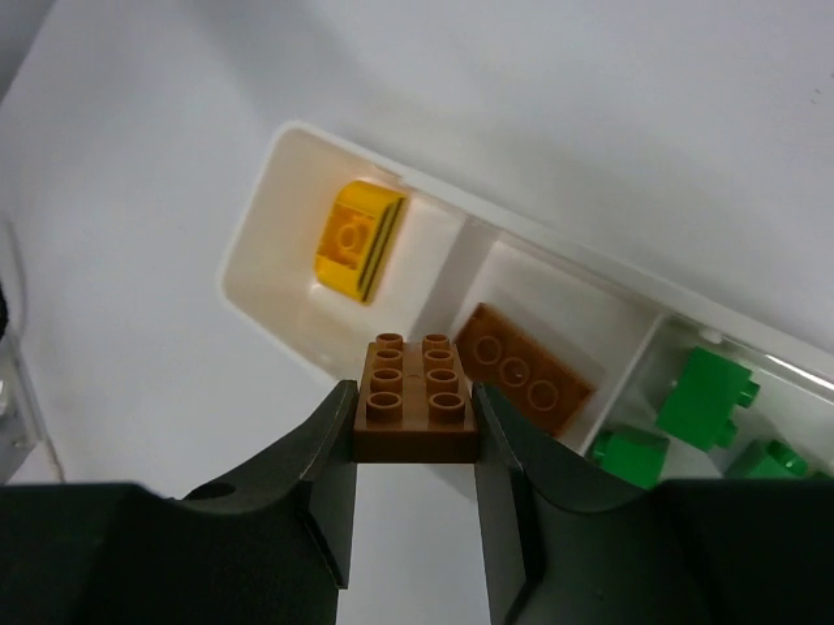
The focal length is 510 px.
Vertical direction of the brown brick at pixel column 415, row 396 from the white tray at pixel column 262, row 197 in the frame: down
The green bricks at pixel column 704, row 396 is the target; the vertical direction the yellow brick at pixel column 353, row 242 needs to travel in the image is down.
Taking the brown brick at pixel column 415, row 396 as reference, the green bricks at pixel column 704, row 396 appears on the right side in the photo.
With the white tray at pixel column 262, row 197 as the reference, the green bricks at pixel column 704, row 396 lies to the right in the picture.
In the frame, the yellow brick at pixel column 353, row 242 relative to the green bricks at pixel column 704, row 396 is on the left.
